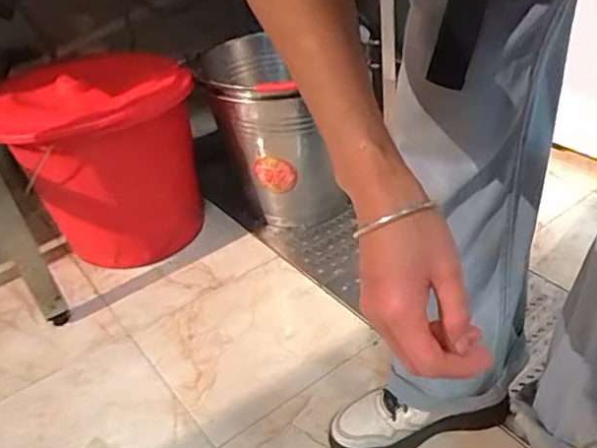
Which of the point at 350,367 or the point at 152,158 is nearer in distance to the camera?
the point at 350,367

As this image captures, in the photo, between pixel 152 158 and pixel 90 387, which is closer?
pixel 90 387

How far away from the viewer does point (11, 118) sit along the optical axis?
922mm

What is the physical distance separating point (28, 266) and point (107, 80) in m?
0.364

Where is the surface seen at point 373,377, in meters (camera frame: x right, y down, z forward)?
(0.111, 0.225, 0.828)

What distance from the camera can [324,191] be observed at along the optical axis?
3.853 feet

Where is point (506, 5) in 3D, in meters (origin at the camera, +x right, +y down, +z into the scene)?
(0.175, -0.184, 0.470)

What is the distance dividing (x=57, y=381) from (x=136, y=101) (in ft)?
1.454

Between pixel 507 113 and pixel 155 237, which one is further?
pixel 155 237

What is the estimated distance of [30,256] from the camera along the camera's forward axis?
43.42 inches

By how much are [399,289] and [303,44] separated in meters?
0.156

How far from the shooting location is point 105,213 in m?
1.016

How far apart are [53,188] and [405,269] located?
0.799 meters

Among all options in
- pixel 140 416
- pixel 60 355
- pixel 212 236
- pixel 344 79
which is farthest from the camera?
pixel 212 236

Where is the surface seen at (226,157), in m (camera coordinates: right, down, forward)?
(-0.154, -0.147, 1.311)

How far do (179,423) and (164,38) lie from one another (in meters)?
1.030

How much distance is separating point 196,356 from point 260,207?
367 mm

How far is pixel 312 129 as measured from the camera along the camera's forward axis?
106.6cm

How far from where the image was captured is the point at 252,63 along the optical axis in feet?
3.776

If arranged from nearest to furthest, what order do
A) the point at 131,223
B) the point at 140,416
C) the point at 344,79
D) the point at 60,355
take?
1. the point at 344,79
2. the point at 140,416
3. the point at 60,355
4. the point at 131,223

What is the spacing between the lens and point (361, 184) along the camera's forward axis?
332 mm

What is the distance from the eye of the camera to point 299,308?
38.45 inches

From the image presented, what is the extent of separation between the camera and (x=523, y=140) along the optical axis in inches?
22.21
